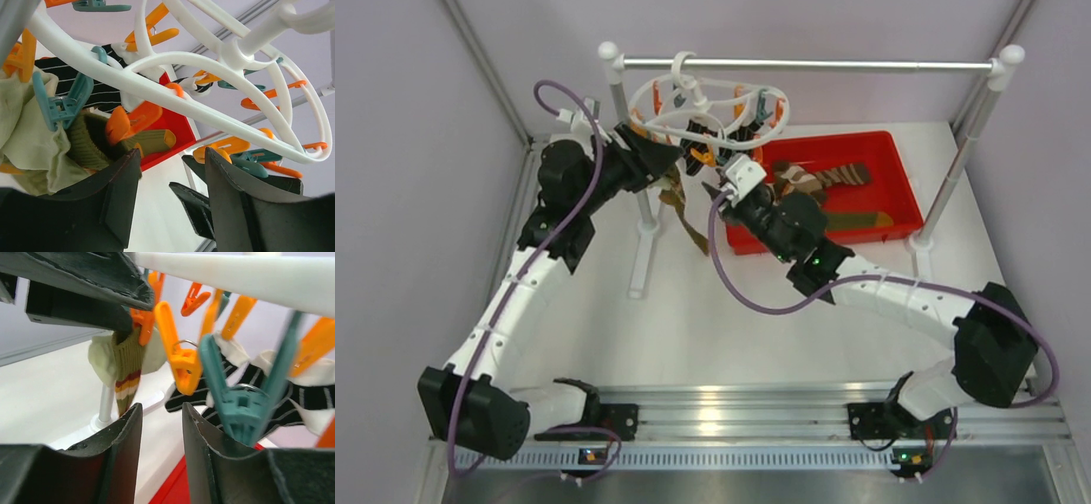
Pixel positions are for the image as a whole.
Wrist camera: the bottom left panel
Operator question: is the teal clip near <240, 404> to the gripper's left in this view? True or false? false
Which way is the loose orange clip near <180, 357>, left or right of the gripper jaws? right
